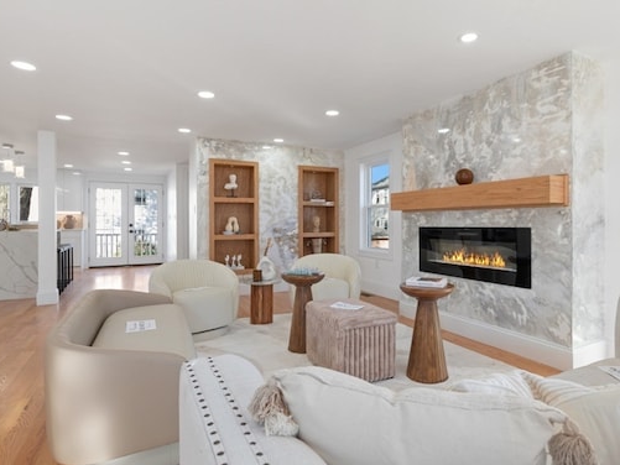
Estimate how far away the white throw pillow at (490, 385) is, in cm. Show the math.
Edge pixels: (447, 386), (533, 396)
Physical size ≈ 18.8 cm
Size in pixels = √((533 - 447)² + (396 - 386)²) = 87 px
Focal length ≈ 380 px
Depth = focal length × physical size / size in pixels = 380 × 18.8 / 87 = 82.1 cm
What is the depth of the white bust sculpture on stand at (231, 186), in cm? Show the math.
Edge pixels: (233, 173), (228, 196)
Physical size ≈ 37.8 cm
Size in pixels = √((233 - 228)² + (196 - 173)²) = 24 px
Depth = focal length × physical size / size in pixels = 380 × 37.8 / 24 = 598.5 cm
